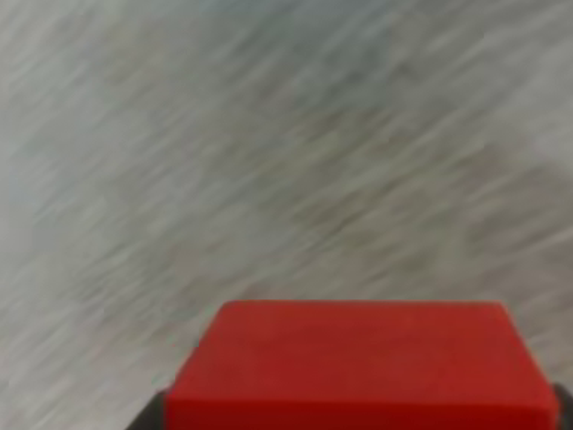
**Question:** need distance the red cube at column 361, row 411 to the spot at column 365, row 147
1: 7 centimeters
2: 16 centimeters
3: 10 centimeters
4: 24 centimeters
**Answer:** 2

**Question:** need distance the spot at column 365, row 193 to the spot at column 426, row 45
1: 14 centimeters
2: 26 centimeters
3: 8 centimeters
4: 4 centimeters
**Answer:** 4

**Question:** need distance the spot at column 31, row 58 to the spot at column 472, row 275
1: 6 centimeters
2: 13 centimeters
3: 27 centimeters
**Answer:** 2

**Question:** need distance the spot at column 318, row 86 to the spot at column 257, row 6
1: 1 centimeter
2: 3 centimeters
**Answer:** 2

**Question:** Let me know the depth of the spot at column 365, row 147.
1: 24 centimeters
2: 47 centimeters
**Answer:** 1

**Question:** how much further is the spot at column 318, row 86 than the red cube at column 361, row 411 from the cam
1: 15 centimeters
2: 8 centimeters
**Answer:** 1

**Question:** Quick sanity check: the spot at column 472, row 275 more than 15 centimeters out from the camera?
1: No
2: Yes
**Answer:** 2

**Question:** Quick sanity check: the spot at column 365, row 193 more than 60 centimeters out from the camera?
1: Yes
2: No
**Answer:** 2

